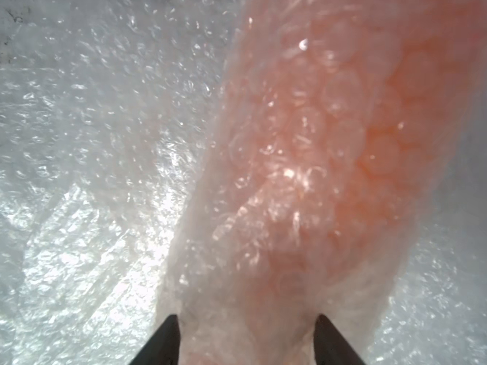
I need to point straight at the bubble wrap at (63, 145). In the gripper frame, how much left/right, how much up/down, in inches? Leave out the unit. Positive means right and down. [-4.7, -1.7]
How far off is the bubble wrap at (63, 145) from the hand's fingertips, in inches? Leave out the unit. 6.0
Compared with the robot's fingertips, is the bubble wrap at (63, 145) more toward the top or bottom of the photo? top
